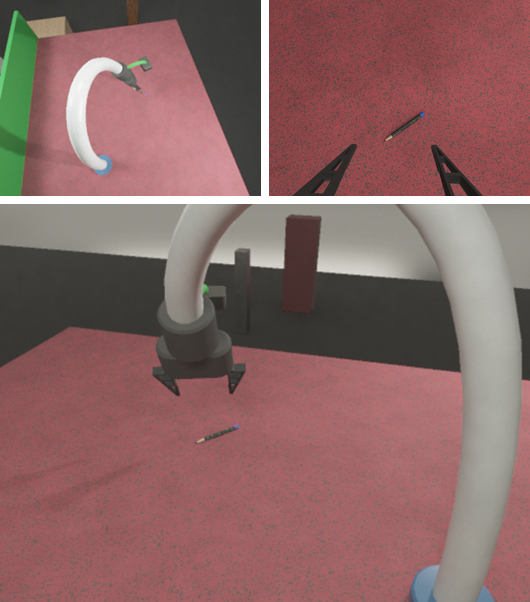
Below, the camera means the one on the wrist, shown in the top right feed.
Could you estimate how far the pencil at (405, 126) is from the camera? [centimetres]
21.3 centimetres.
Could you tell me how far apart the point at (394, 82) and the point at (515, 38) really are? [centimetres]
25.8 centimetres.
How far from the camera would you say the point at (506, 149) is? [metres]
0.219 metres.
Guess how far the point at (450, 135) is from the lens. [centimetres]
22.0 centimetres.
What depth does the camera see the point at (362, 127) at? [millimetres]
218 millimetres.
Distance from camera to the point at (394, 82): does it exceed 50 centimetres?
No.
